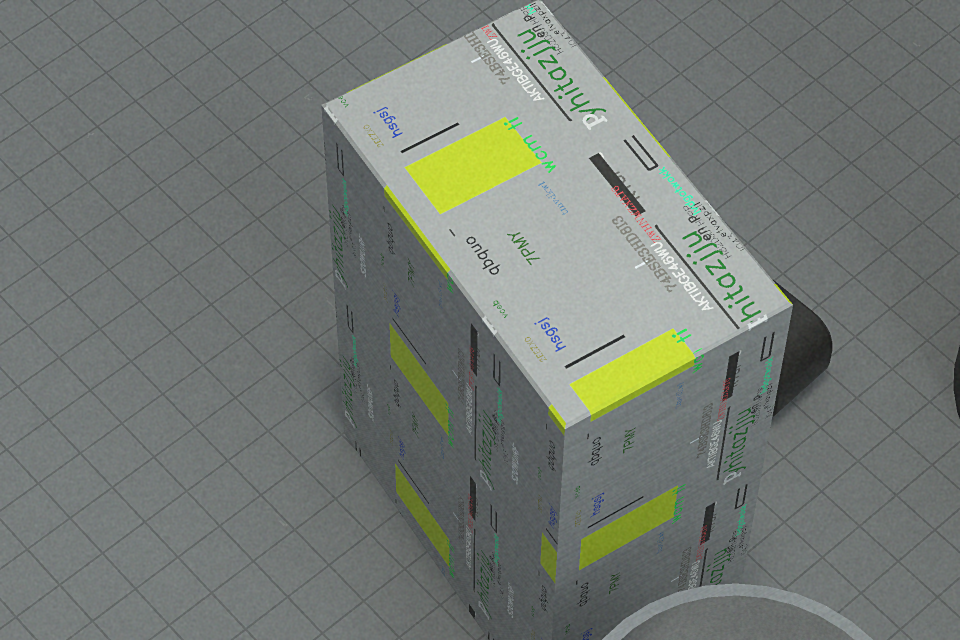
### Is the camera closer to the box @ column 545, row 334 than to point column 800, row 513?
Yes.

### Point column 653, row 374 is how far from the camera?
~58.9 centimetres.

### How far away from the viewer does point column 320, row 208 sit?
~79.6 centimetres.

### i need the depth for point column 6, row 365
~76.6 centimetres.

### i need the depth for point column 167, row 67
~82.5 centimetres.

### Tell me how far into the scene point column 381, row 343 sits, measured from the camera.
~67.8 centimetres.

